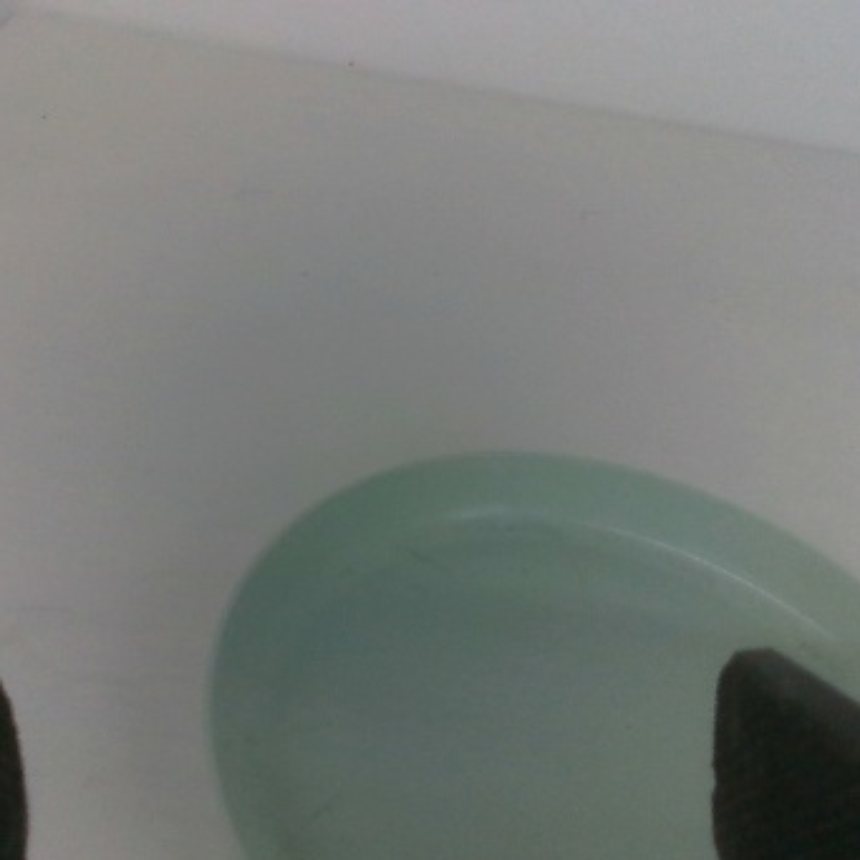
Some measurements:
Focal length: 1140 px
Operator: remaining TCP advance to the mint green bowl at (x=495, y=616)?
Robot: Still 0.163 m.
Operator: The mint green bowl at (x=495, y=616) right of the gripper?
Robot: yes
